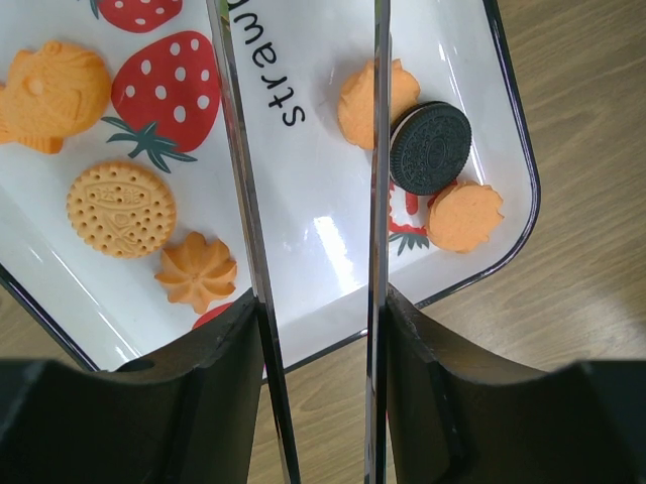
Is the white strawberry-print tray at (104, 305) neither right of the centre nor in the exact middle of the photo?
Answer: yes
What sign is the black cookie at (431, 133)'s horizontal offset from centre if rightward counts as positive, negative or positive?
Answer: positive
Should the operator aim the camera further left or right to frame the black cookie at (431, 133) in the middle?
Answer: right
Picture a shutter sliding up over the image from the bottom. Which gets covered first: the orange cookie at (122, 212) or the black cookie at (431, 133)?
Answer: the orange cookie
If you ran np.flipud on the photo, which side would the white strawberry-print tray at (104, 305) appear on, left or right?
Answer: left
